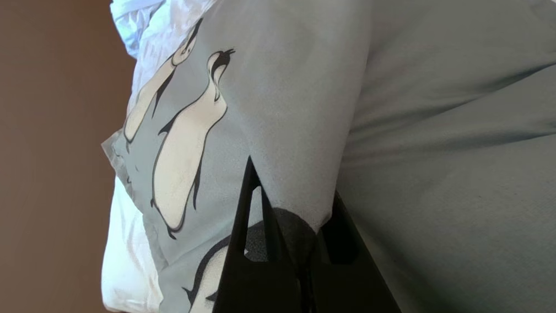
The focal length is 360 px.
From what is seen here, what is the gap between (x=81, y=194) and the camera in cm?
172.6

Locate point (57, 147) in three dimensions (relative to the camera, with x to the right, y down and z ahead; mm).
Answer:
(-1086, -44, 1701)

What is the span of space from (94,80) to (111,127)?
0.905ft

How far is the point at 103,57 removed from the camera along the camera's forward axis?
205.5 centimetres

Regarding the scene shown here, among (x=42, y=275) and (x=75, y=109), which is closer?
(x=42, y=275)

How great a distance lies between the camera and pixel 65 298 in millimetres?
1535

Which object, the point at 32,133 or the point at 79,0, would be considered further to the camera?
the point at 79,0

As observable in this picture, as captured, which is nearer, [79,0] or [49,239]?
[49,239]

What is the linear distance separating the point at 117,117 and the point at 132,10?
0.905 metres

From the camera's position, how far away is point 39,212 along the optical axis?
156.1cm

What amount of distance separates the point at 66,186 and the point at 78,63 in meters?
0.702

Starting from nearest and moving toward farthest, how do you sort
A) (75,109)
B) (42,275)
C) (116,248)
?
(116,248) < (42,275) < (75,109)

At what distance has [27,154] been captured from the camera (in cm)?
159.1

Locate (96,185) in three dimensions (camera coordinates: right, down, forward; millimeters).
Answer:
(-943, 153, 1799)

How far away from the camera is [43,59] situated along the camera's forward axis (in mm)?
1774

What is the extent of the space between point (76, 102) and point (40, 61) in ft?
0.837

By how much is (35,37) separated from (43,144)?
0.572 metres

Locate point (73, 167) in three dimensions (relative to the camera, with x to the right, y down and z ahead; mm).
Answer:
(-1028, 54, 1736)

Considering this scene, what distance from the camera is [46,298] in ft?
4.852

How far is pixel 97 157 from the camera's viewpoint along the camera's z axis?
1845 mm

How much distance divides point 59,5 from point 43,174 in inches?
38.03

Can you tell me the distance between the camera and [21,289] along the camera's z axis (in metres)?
1.422

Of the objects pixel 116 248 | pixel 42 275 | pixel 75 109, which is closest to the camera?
pixel 116 248
